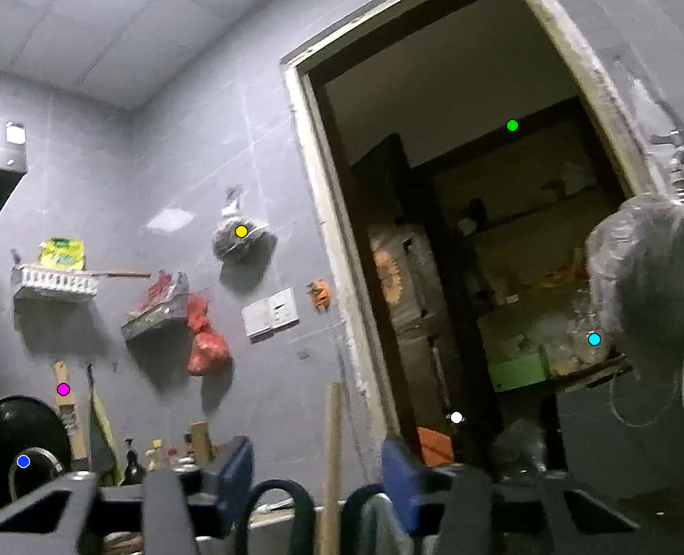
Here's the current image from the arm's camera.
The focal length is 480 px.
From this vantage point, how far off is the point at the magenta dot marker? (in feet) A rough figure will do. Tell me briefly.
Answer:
Around 4 feet.
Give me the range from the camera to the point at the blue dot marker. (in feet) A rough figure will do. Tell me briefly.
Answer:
That's 3 feet.
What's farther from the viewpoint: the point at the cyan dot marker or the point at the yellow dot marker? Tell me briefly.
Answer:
The point at the cyan dot marker is farther.
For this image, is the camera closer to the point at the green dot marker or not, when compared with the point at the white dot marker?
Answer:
No
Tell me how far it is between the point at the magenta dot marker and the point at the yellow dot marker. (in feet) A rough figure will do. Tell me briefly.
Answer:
Estimated: 2 feet.
